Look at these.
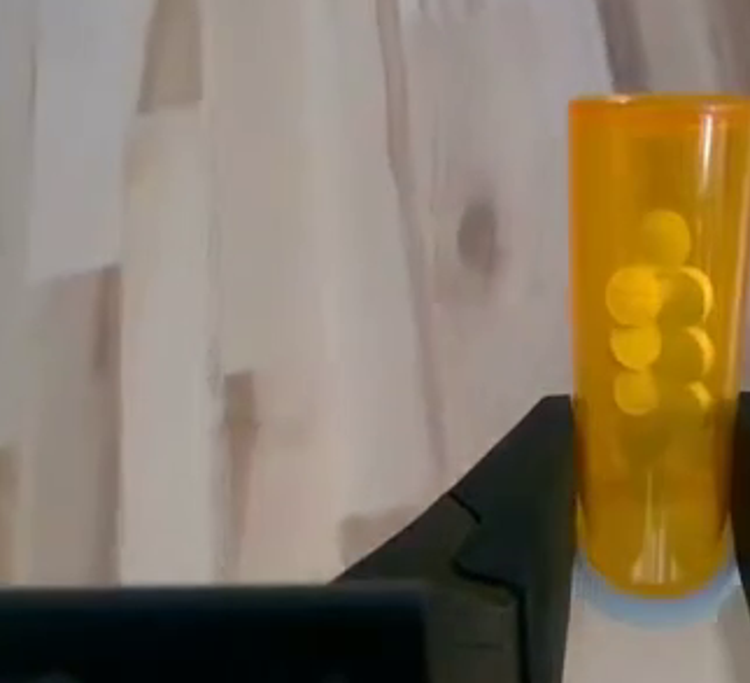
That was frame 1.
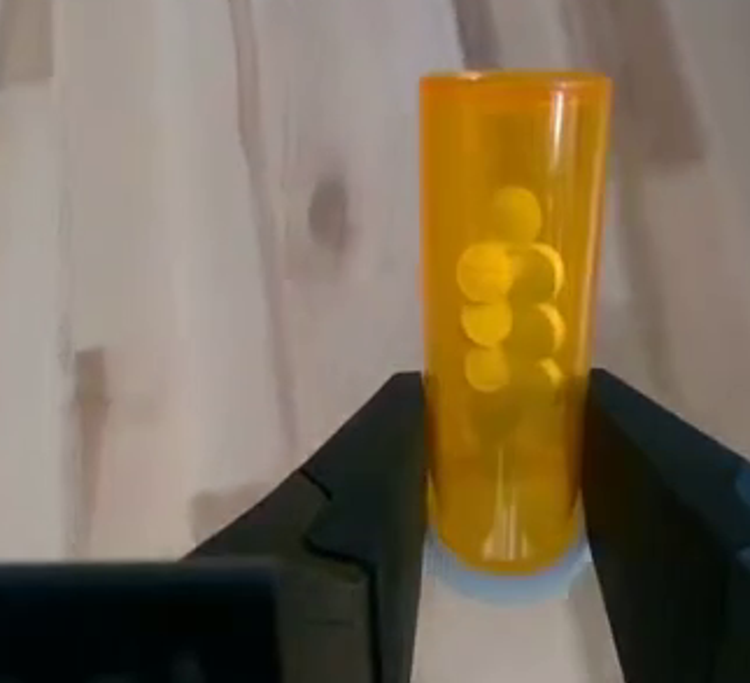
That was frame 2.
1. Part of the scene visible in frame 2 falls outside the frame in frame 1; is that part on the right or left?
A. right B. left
A
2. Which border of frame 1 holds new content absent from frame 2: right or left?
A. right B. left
B
